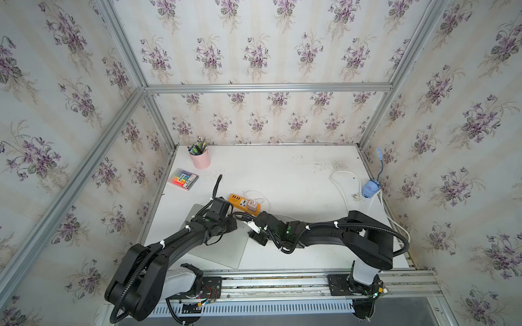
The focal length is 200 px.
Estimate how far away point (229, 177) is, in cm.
106.7
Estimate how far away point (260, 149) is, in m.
1.221
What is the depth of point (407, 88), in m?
0.897
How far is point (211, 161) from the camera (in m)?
1.145
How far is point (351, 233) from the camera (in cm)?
46.9
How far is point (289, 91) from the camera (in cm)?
102.0
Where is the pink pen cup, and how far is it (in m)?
(202, 161), 1.062 m
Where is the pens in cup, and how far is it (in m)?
(197, 149), 1.022 m
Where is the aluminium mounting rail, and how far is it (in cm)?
(410, 282), 76.7 cm
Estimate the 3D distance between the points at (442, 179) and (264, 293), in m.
0.785
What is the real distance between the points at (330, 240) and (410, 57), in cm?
85.9
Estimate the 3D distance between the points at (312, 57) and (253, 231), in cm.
79.6
